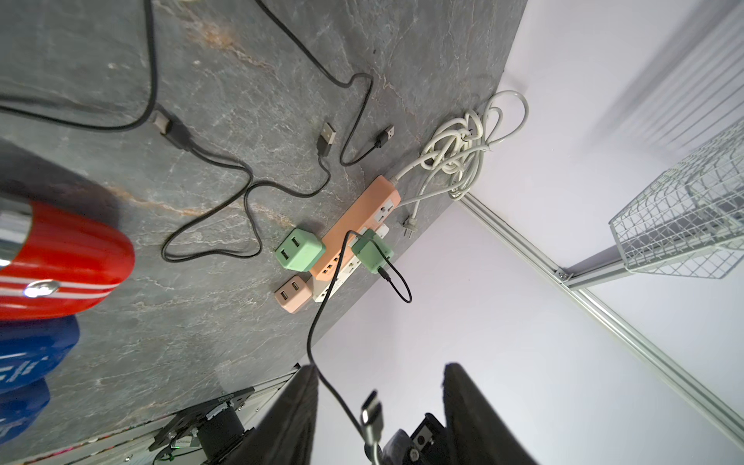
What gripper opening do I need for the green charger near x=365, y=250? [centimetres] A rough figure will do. Around 5 centimetres.
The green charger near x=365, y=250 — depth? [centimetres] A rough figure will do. Around 36 centimetres.
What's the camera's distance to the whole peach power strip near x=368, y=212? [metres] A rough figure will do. Around 0.35 metres.
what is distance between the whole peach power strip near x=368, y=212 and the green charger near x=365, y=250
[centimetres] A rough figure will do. Around 5 centimetres.
